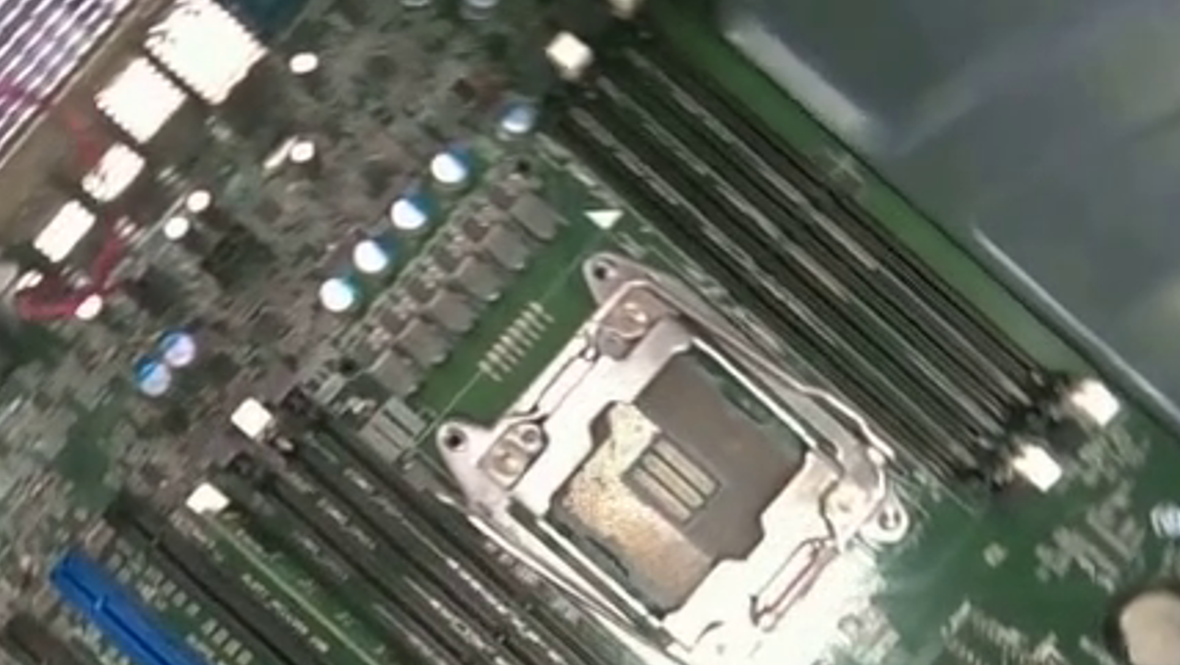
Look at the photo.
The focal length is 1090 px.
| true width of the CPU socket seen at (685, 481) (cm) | 8.3 |
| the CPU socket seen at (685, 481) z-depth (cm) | 26.9 |
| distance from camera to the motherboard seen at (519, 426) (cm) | 26.9 |
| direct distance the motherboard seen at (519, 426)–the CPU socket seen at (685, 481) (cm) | 4.3 |
